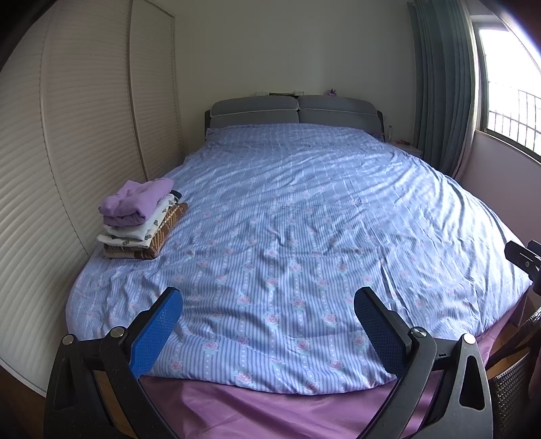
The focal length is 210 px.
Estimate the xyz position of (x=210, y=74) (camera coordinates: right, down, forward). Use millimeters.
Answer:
(-633, -1737, 1781)

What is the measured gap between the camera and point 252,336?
0.31 m

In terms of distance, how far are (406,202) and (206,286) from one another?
27.72 inches

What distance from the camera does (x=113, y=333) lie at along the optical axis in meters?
0.06

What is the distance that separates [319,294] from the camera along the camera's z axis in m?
0.39

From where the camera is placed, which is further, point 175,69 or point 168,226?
point 175,69

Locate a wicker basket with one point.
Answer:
(511, 388)

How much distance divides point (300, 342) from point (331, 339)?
5.4 cm

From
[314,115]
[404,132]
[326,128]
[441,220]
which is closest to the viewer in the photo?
[441,220]

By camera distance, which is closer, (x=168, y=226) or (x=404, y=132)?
(x=168, y=226)

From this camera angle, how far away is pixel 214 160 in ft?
3.69

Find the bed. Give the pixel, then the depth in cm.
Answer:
(304, 220), 57.1 cm

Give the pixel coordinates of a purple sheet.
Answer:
(271,415)

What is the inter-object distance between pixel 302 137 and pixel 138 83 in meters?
1.48

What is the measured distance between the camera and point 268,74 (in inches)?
70.95

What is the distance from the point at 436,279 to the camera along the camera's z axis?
36.5 cm

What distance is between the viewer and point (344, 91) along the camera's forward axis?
1.85 metres

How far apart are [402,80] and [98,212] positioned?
129.98 inches

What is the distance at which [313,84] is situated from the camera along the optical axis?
1848 mm

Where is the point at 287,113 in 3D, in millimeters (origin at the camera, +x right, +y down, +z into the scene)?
(197, -1134, 1811)
